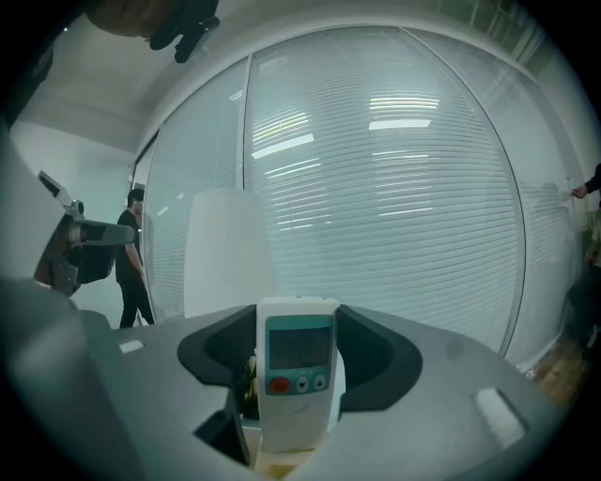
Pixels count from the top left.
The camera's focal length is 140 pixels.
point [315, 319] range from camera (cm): 8.1
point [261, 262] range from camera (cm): 17.9
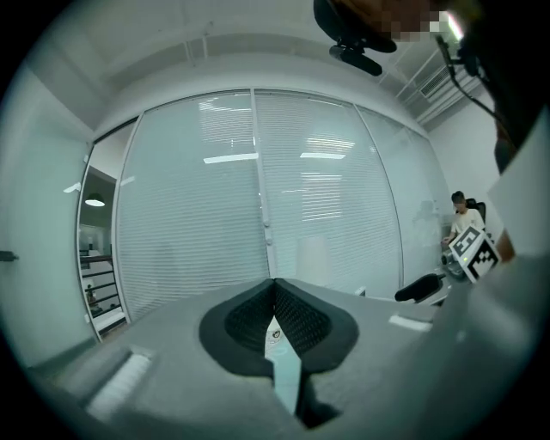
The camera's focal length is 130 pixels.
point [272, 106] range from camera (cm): 84.0
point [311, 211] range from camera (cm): 75.3
